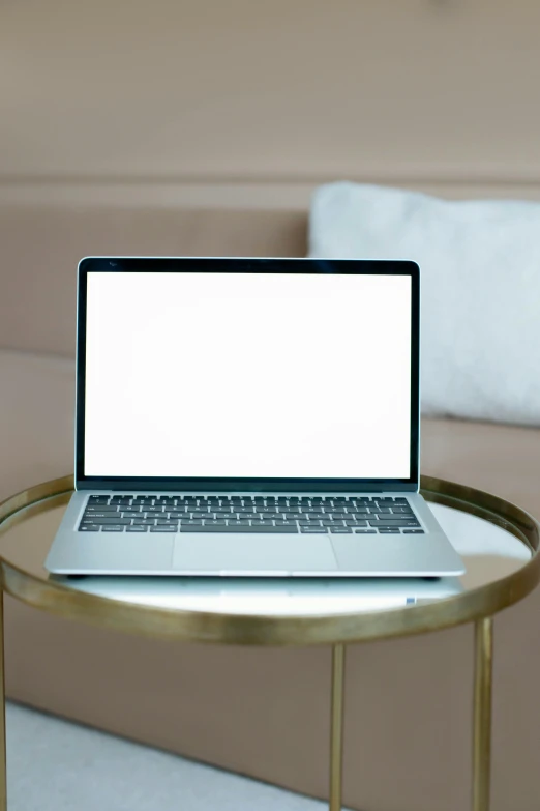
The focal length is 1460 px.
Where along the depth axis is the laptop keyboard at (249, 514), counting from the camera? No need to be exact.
4 feet
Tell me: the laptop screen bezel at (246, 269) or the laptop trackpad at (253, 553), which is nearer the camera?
the laptop trackpad
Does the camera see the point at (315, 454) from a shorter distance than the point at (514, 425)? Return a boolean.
true
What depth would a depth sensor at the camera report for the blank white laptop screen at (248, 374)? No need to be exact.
4 feet
